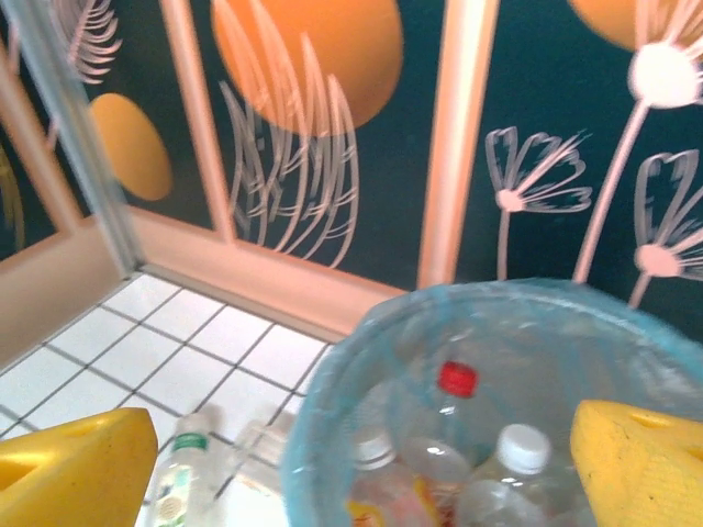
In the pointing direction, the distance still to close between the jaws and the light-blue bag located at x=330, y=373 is 14.2 cm.
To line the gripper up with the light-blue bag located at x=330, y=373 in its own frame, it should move 1.6 cm left and 10.5 cm down.
